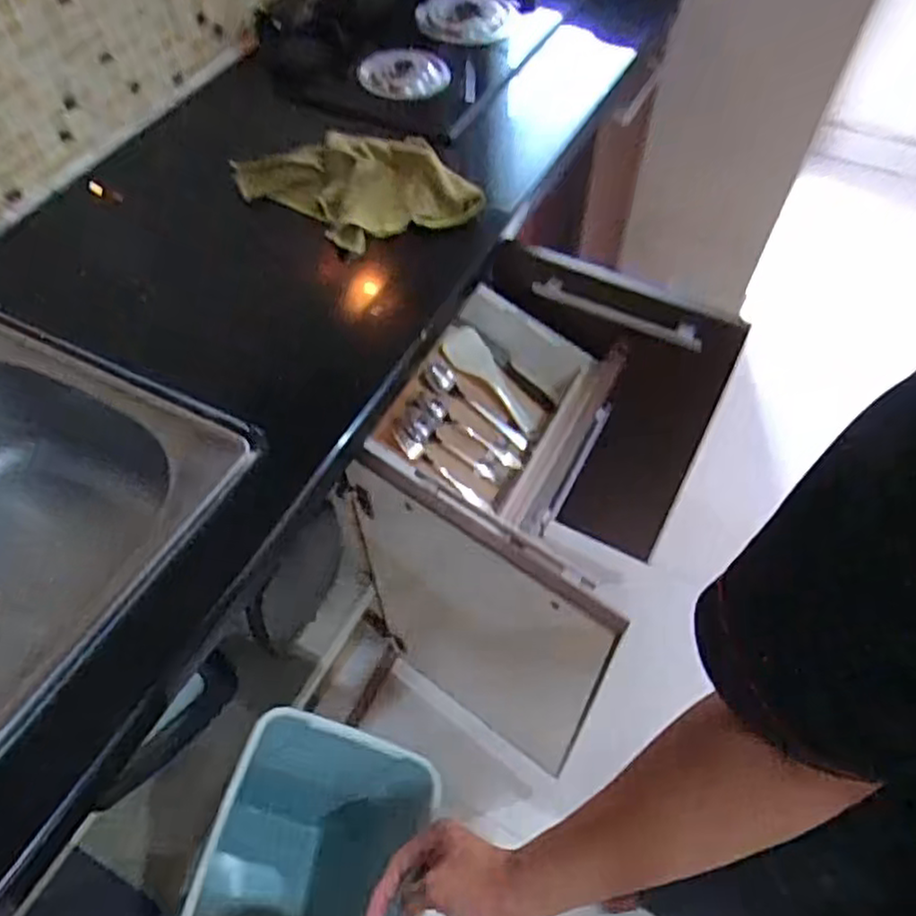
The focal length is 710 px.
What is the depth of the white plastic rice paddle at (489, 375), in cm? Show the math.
Endpoints: (450, 327), (528, 436)
Physical size ≈ 19.9 cm
Size in the image = √((528 - 450)² + (436 - 327)²) = 134 px
Depth = focal length · physical size / size in the image = 710 · 19.9 / 134 = 105.4 cm
